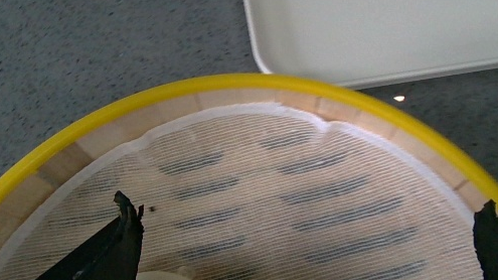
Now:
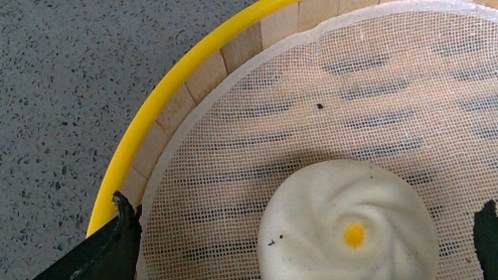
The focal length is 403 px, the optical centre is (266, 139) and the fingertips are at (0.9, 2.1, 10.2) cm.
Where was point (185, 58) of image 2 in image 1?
out of view
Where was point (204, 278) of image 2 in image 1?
out of view
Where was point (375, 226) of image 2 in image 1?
out of view
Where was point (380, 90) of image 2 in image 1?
[210, 189]
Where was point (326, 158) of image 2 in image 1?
[153, 262]
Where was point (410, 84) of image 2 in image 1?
[239, 181]
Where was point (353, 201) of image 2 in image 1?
out of view
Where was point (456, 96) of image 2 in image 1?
[279, 190]
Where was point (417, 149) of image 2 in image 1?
[238, 247]
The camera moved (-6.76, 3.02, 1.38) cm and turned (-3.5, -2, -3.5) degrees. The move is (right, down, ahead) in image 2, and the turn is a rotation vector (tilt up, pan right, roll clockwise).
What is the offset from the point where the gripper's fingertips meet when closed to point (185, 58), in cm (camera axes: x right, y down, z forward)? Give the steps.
Same point in image 1: out of view, so can't triangulate
Depth ≈ 13.8 cm
Right of the camera = (x - centre x) · depth / focal length = (185 - 266) · 13.8 / 403 = -2.8 cm
Down from the camera = (y - centre y) · depth / focal length = (58 - 139) · 13.8 / 403 = -2.8 cm
Offset = (right, down, depth) - fingertips = (-2.8, -2.8, 13.8) - (0.9, 2.1, 10.2) = (-3.7, -4.9, 3.6) cm
Between the fingers? no
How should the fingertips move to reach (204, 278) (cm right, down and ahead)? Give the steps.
Same point in image 1: out of view, so can't triangulate
Depth ≈ 14.0 cm
Right of the camera = (x - centre x) · depth / focal length = (204 - 266) · 14.0 / 403 = -2.2 cm
Down from the camera = (y - centre y) · depth / focal length = (278 - 139) · 14.0 / 403 = 4.8 cm
Offset = (right, down, depth) - fingertips = (-2.2, 4.8, 14.0) - (0.9, 2.1, 10.2) = (-3.1, 2.7, 3.8) cm
Between the fingers? no
